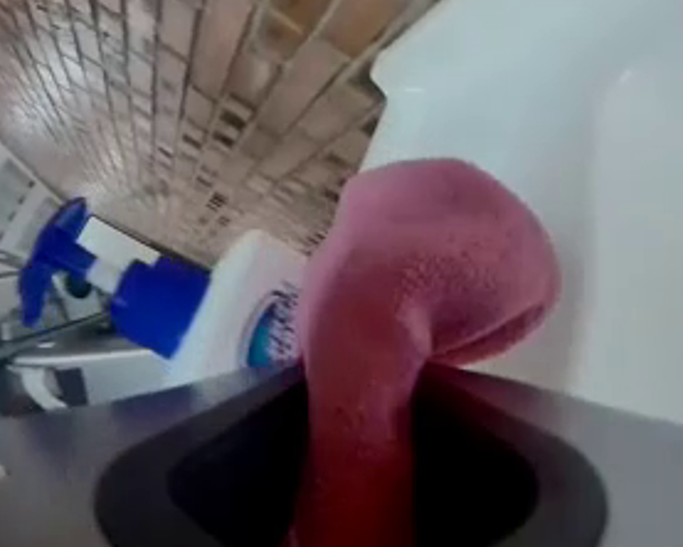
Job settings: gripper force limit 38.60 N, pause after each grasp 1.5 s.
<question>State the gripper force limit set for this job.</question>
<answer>38.60 N</answer>
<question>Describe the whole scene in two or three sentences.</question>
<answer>A pinkish-red, cloth-like item sticks up from between the dark jaws of a gripper. To its left is a white bottle with a blue pump top, and to its right is a large smooth white surface. A wall of brown and beige tiles fills the upper left of the view.</answer>
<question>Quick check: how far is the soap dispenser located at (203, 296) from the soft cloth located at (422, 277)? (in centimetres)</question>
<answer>Somewhere around 8.4 cm.</answer>
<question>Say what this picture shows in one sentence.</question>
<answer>A dark gripper holds a soft pinkish-red cloth-like item next to a white bottle with a blue pump top, with a tiled wall behind.</answer>
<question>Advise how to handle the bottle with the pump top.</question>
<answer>Grip it around its white body and avoid pressing down on the pump.</answer>
